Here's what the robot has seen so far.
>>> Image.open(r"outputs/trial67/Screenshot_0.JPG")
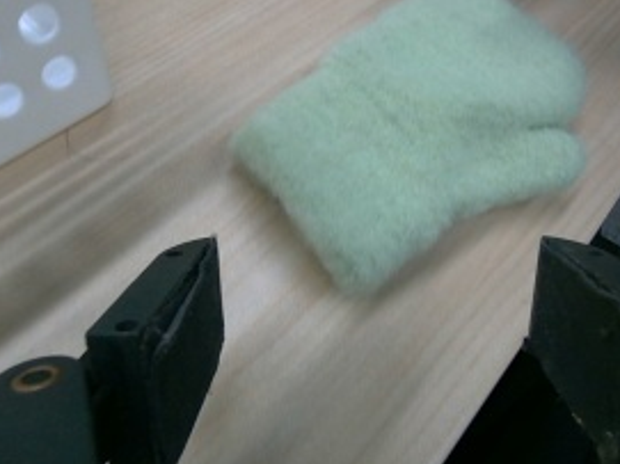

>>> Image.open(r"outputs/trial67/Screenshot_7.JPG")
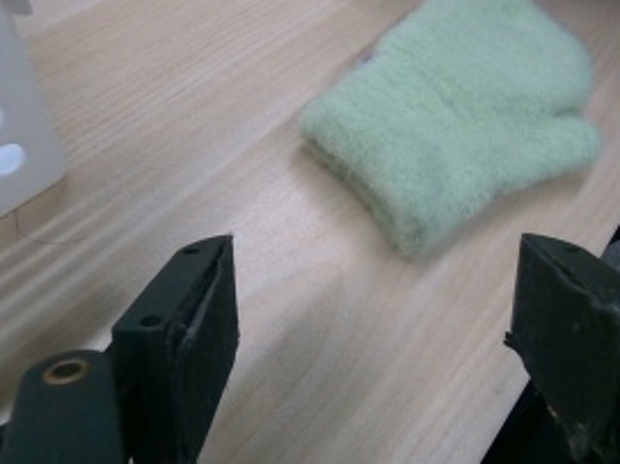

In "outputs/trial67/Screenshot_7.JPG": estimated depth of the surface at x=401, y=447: 12.3 cm
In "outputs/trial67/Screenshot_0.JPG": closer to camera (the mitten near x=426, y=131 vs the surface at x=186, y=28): The mitten near x=426, y=131
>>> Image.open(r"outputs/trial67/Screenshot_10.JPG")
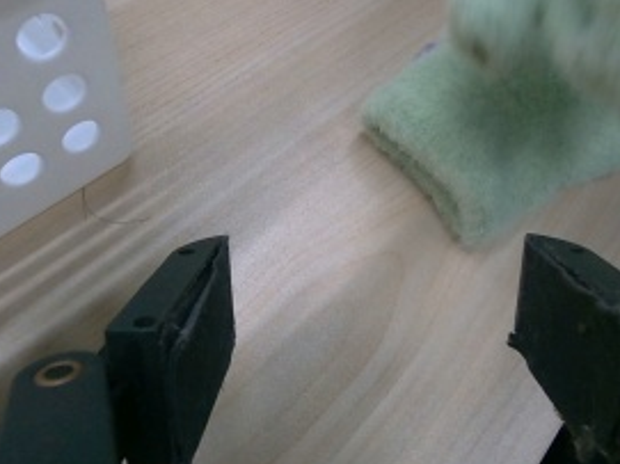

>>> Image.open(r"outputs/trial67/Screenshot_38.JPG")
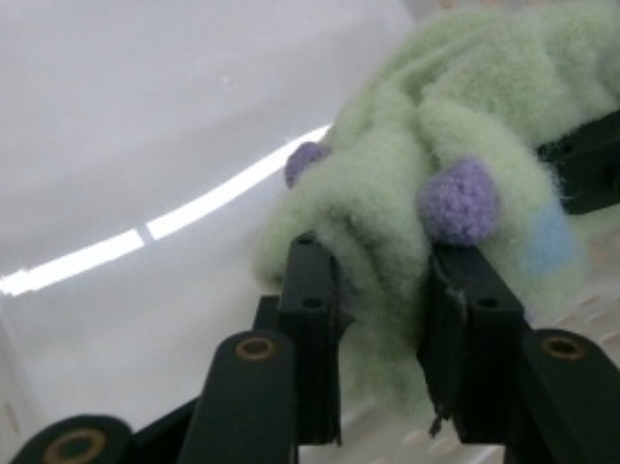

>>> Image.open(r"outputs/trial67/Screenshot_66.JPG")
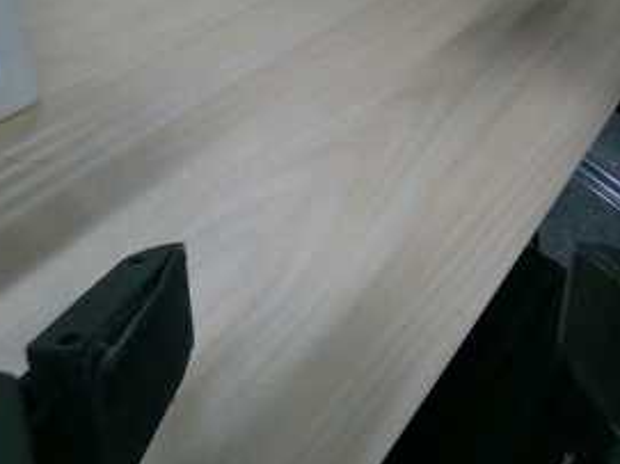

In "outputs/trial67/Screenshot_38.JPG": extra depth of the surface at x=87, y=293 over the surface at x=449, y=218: 6.5 cm
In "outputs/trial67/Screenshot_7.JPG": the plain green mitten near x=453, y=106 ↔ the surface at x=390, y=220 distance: 4.4 cm
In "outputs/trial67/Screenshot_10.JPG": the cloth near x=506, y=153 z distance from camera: 14.2 cm
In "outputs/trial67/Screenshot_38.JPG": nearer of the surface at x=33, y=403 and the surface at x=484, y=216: The surface at x=484, y=216
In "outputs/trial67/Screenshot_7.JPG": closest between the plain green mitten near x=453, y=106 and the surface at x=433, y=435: The surface at x=433, y=435
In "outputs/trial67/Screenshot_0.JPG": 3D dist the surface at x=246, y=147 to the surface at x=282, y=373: 6.1 cm
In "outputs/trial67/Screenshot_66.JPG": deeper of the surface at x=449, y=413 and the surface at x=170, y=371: The surface at x=449, y=413
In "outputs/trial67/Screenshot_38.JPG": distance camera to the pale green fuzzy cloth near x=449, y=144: 9.2 cm
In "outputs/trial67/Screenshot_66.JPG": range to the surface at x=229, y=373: 12.0 cm
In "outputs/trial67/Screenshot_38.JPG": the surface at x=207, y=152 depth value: 17.5 cm
